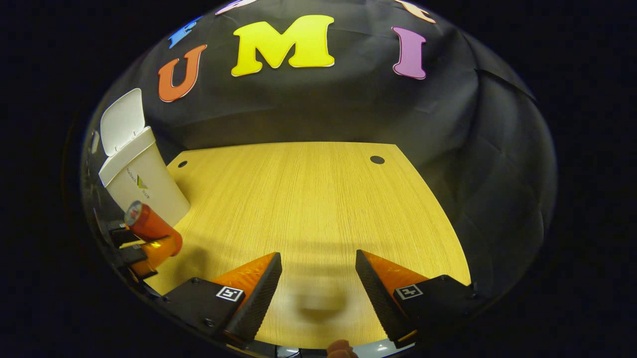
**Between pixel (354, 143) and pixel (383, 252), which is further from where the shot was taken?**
Pixel (354, 143).

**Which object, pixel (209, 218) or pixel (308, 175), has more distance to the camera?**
Pixel (308, 175).

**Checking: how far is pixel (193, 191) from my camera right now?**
15.9 inches.

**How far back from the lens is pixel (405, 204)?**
15.1 inches.

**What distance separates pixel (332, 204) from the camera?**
15.4 inches.

